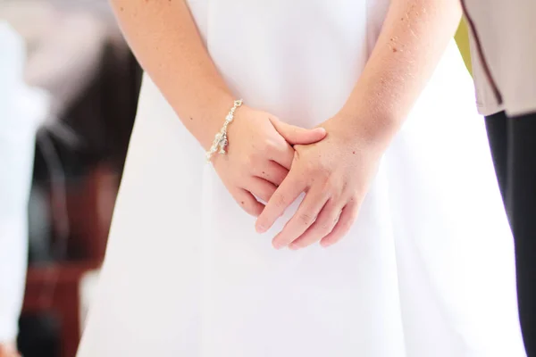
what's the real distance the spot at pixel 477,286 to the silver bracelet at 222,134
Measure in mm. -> 261 mm
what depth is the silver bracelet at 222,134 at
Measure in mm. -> 726 mm
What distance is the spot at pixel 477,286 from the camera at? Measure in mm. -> 744 mm
